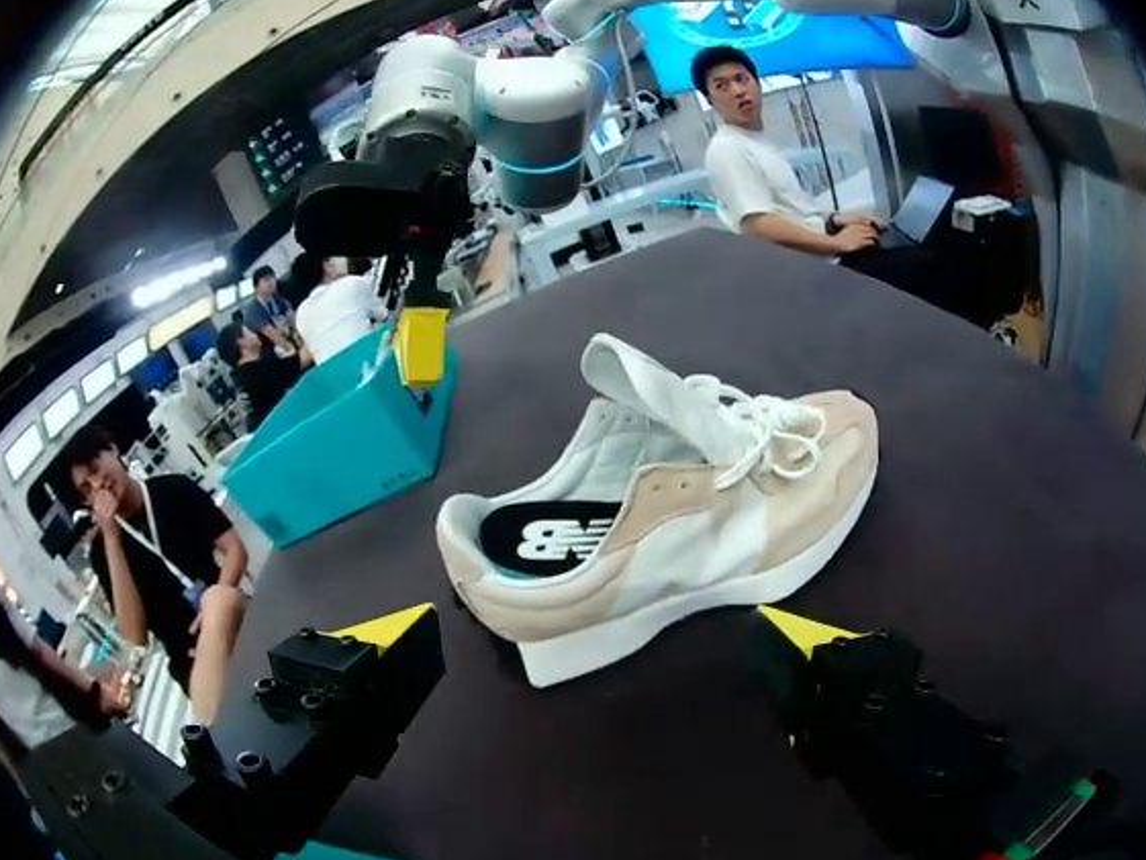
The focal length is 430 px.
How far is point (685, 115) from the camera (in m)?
4.12
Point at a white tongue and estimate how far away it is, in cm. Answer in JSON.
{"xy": [679, 407], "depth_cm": 18.2}
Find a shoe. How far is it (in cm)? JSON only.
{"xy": [697, 495], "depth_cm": 19.4}
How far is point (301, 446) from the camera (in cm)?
42.4
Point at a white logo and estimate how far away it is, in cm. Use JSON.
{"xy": [548, 540], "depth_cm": 22.9}
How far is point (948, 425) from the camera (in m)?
0.27
